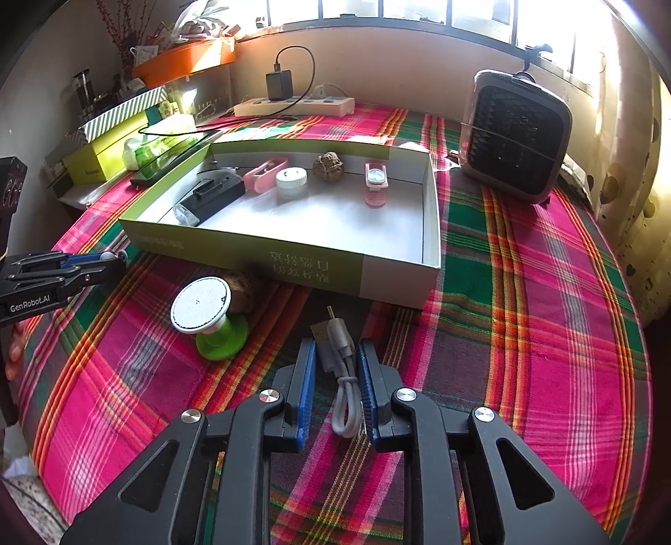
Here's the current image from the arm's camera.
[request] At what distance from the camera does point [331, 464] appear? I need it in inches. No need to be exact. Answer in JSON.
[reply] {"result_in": 4}
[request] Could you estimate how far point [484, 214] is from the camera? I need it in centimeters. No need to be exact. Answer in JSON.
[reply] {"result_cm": 20}
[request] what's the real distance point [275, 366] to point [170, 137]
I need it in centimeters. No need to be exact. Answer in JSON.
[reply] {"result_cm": 43}
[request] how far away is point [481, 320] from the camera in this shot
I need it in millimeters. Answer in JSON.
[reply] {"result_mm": 137}
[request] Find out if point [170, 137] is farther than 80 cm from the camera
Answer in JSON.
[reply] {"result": false}
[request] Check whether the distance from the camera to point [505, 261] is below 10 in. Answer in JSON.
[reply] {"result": true}
